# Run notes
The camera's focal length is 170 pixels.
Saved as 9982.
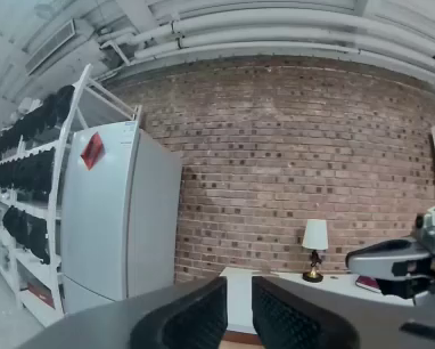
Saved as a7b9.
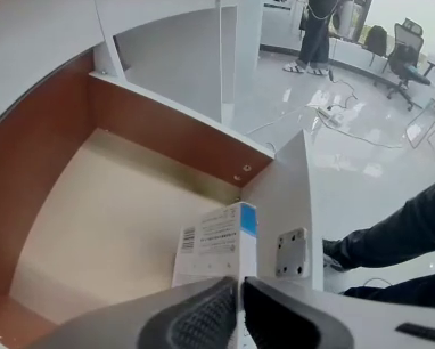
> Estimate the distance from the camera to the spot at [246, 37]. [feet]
It's roughly 3.9 feet from the lens.
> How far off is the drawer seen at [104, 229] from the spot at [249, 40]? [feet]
About 5.2 feet, straight-line.
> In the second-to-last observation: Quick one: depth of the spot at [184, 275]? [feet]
I'd estimate 3.9 feet.
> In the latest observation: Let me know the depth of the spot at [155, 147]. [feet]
It's roughly 0.9 feet from the lens.
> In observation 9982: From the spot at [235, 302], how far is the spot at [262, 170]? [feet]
It's about 2.8 feet.
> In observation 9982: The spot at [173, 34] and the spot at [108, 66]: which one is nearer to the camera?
I'd say the spot at [173, 34].
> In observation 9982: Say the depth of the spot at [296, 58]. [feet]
The spot at [296, 58] sits about 4.3 feet away.
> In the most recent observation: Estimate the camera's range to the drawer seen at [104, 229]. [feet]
About 0.7 feet from the camera.
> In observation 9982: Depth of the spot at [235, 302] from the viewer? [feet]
I'd say 2.1 feet.
